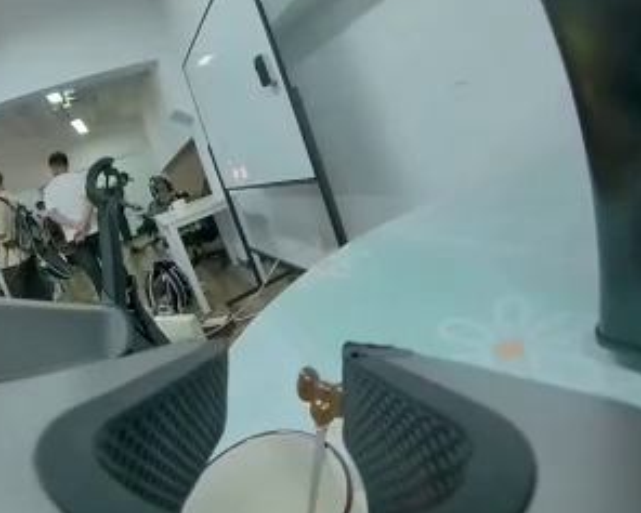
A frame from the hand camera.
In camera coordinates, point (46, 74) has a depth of 1.8 meters.
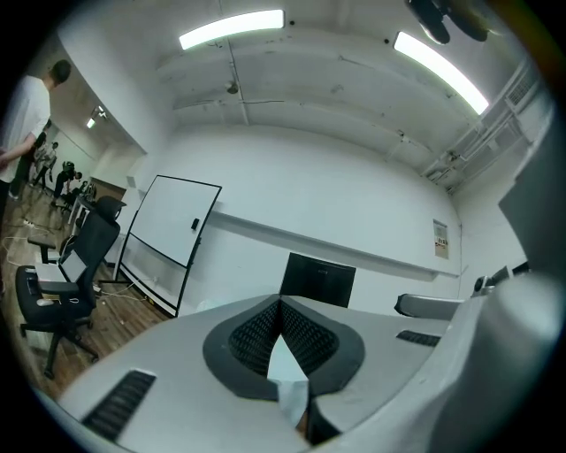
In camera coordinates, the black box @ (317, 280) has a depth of 0.7 meters.
